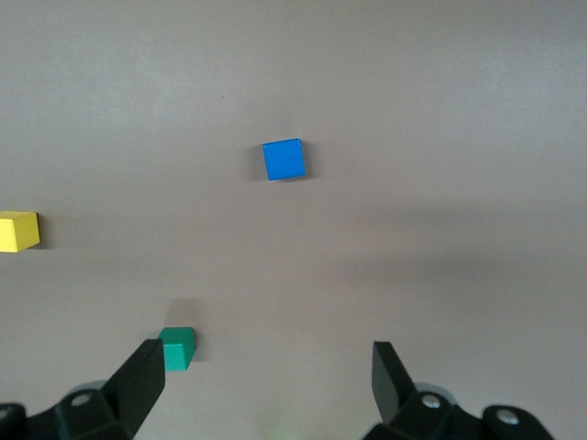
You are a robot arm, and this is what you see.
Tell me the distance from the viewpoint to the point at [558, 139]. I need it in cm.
Maybe 51.5 cm.

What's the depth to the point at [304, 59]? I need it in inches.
It's 19.2 in away.

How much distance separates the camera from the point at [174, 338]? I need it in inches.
The depth is 22.2 in.

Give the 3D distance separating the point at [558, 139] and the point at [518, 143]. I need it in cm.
The distance is about 5.7 cm.

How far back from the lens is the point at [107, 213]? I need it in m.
Close to 0.544 m.

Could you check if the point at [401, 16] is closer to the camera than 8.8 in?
No.

